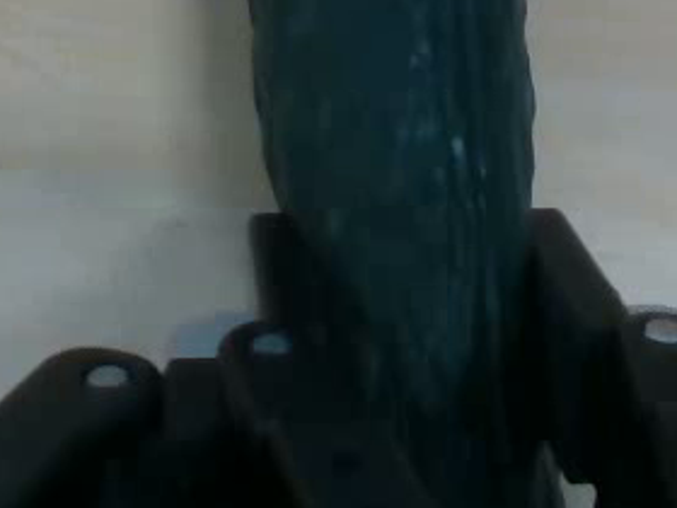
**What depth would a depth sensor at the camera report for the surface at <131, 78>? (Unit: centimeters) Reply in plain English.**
Around 22.6 centimetres.

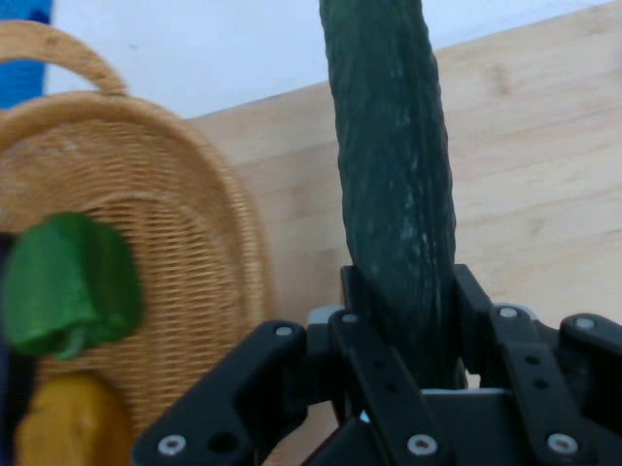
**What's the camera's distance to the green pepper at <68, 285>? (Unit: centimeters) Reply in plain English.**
That's 32.9 centimetres.

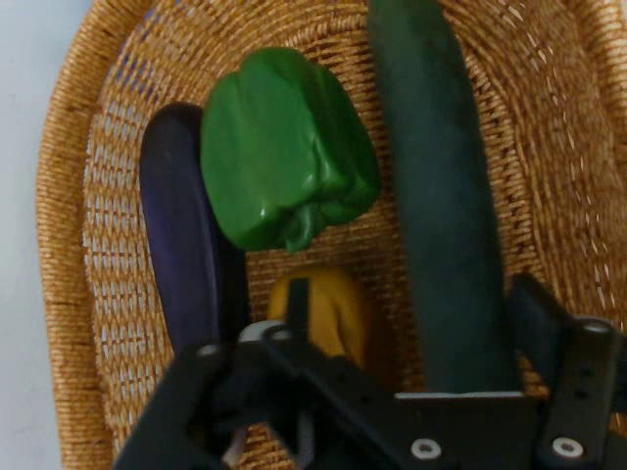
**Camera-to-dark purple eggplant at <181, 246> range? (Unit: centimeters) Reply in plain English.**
Maybe 27.4 centimetres.

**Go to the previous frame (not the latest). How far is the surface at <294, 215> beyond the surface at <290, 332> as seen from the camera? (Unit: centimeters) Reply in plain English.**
My estimate is 24.0 centimetres.

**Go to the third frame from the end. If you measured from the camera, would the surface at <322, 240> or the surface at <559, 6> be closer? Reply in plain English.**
Pretty sure it's the surface at <322, 240>.

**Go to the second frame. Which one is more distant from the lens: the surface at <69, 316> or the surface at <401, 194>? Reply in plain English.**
The surface at <69, 316> is the more distant one.

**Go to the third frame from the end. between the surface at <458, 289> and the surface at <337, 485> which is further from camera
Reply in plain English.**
I'd go with the surface at <458, 289>.

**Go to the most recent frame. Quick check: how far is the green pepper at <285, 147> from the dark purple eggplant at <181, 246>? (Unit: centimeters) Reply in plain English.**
About 7.5 centimetres.

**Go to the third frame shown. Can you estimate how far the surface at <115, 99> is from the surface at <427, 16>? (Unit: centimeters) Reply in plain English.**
They're about 15.6 centimetres apart.

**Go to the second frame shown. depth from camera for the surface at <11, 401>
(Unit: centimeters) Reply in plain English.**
About 36.2 centimetres.

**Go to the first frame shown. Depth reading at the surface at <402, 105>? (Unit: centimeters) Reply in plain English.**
17.6 centimetres or so.

